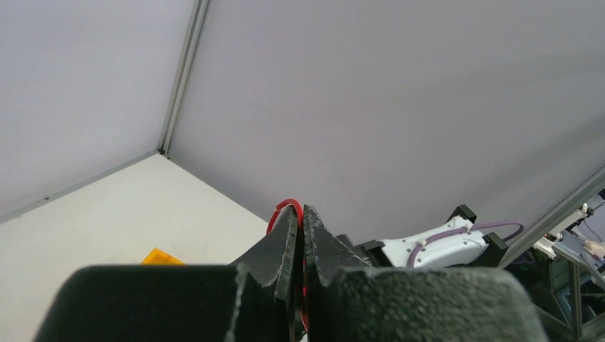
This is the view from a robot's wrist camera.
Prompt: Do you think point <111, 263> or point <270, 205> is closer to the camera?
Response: point <111, 263>

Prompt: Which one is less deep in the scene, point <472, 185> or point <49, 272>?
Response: point <49, 272>

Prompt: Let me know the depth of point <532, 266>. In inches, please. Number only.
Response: 100.9

